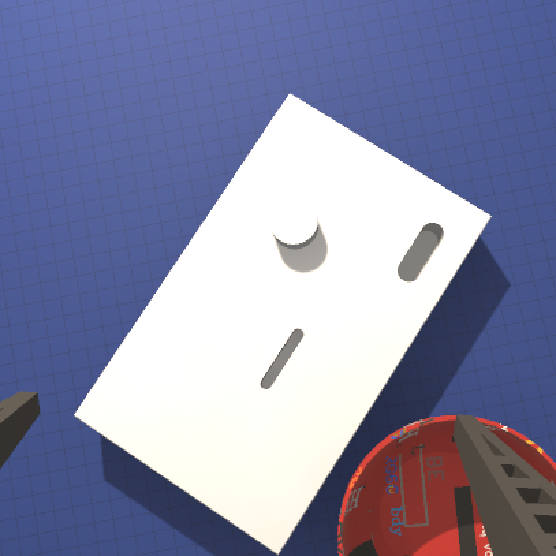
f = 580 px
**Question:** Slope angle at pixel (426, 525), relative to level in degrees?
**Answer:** 0

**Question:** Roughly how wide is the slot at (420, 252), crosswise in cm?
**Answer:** 1.0

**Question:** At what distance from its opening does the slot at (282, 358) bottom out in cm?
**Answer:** 0.7

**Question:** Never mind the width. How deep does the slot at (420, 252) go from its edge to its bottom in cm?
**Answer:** 1.5

